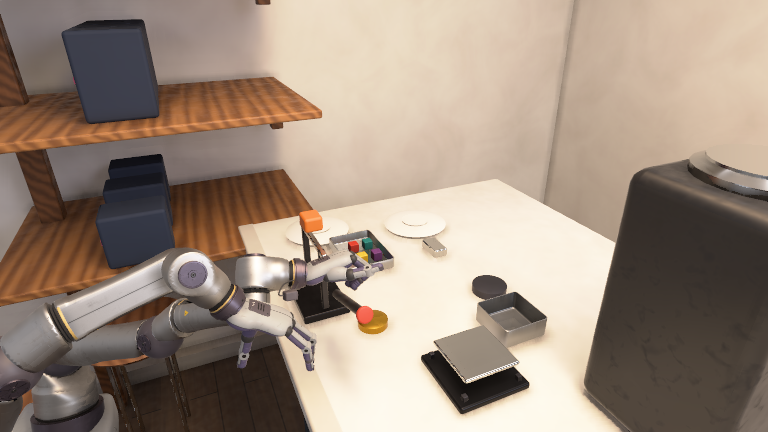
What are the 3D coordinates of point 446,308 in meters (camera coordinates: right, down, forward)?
(0.173, 0.257, 1.297)

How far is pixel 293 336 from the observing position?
833 mm

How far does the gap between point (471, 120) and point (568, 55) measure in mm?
719

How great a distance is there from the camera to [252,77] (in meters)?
2.122

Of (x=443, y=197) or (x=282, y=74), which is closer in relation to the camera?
(x=443, y=197)

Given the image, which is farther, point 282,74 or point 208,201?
point 282,74

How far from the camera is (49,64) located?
1.801 metres

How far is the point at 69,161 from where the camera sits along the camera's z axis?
195.6cm

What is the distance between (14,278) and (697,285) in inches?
70.95

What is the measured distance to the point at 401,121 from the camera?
99.28 inches

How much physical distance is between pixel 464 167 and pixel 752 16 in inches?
57.54

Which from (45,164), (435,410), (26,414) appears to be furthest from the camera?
(45,164)

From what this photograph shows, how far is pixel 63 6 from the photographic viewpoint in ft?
5.739

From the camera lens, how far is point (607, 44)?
252.3cm

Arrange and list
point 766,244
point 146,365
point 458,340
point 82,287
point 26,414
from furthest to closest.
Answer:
point 146,365, point 82,287, point 26,414, point 458,340, point 766,244

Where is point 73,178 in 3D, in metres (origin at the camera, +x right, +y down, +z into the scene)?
(-1.320, -0.159, 1.987)

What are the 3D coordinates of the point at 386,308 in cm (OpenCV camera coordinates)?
(0.7, 25.7, 130.0)

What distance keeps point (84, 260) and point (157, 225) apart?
302 mm

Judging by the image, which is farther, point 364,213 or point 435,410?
point 364,213

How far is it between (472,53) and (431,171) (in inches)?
26.86

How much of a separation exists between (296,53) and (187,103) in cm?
69.0

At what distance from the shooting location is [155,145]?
206.8cm

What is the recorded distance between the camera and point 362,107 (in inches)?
94.41
